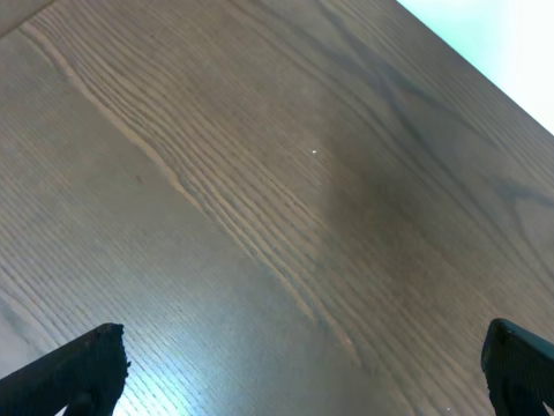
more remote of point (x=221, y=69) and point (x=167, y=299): Point (x=221, y=69)
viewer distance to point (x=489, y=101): 43.3 cm
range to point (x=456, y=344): 36.8 cm
